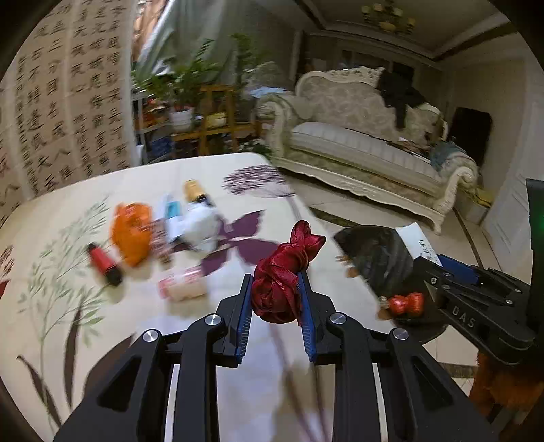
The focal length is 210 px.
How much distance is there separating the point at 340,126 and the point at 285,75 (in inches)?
103.26

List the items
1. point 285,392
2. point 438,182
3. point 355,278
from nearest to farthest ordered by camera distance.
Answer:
point 285,392
point 355,278
point 438,182

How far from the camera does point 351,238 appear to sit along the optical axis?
39.8 centimetres

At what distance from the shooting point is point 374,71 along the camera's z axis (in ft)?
4.969

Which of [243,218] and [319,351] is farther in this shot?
[243,218]

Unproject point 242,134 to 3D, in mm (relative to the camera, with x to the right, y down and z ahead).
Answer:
(-405, -1184, 2425)

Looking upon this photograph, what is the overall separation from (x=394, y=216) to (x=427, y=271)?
5.193 ft

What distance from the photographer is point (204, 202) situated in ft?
0.844

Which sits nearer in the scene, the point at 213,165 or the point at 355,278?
the point at 355,278

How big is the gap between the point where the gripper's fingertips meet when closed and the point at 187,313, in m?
0.088

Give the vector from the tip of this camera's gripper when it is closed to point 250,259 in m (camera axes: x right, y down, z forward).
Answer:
(-0.025, -0.003, 0.082)

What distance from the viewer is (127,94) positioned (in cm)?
65.4

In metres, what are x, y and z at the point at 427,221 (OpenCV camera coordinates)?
(1.337, -0.061, 1.471)

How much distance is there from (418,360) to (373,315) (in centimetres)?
13.1

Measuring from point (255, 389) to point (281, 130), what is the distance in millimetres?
1627

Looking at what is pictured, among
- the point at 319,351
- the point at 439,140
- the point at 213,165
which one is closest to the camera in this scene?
the point at 319,351

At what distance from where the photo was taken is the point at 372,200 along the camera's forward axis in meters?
1.618

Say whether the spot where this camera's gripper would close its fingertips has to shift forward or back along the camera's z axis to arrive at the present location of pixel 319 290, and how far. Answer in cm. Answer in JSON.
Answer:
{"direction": "forward", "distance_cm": 5.8}

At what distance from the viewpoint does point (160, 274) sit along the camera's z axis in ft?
0.602

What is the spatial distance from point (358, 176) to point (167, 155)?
4.645 feet

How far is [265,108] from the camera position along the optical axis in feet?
4.754

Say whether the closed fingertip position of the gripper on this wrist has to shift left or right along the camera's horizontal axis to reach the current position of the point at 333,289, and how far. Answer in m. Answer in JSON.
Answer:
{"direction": "right", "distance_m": 0.057}

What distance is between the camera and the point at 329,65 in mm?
3904

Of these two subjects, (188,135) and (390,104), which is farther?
(390,104)

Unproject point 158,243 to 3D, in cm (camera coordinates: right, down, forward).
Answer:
(-12.3, 1.6, 19.7)

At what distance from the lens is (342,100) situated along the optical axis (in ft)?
5.535

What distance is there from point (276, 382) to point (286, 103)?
164.4 centimetres
